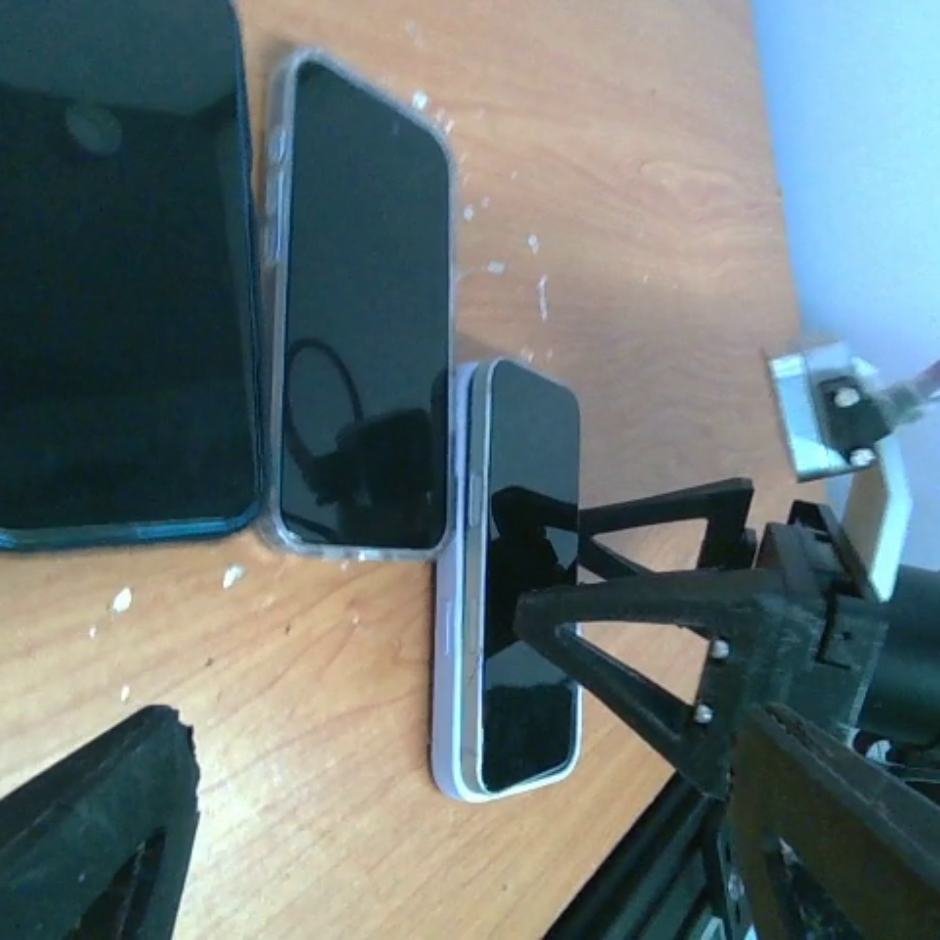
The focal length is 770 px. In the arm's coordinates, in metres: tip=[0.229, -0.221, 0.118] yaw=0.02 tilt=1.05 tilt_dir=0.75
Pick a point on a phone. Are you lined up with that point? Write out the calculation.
Phone: at (508, 568)
Going straight down, the gripper lands at: (50, 696)
Gap right in the picture ≈ 0.143 m
Gap up in the picture ≈ 0.033 m
Picture right, in the arm's axes = (cos(yaw), sin(yaw)) = (cos(0.02), sin(0.02)) = (1.000, 0.020)
Picture up, in the arm's axes = (-sin(yaw), cos(yaw)) = (-0.020, 1.000)
Move = gap right × picture right + gap up × picture up = 0.143 × (1.000, 0.020) + 0.033 × (-0.020, 1.000) = (0.142, 0.036) m
Target = tip + move = (0.229, -0.221) + (0.142, 0.036) = (0.371, -0.185) m
Length of the move = √(0.142² + 0.036²) = 0.146 m
Lined up (within 0.02 m)? 0.146 ≥ 0.02, so no
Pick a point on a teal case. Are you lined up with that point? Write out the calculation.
Teal case: at (85, 275)
Going straight down, the gripper lands at: (50, 696)
Gap right in the picture ≈ -0.006 m, after correcting for the viewing angle (in raw pixels, the point is right of the landing spot)
Gap up in the picture ≈ 0.090 m
Picture right, in the arm's axes = (cos(yaw), sin(yaw)) = (cos(0.02), sin(0.02)) = (1.000, 0.020)
Picture up, in the arm's axes = (-sin(yaw), cos(yaw)) = (-0.020, 1.000)
Move = gap right × picture right + gap up × picture up = -0.006 × (1.000, 0.020) + 0.090 × (-0.020, 1.000) = (-0.008, 0.090) m
Target = tip + move = (0.229, -0.221) + (-0.008, 0.090) = (0.221, -0.131) m
Length of the move = √((-0.008)² + 0.090²) = 0.090 m
Lined up (within 0.02 m)? 0.090 ≥ 0.02, so no
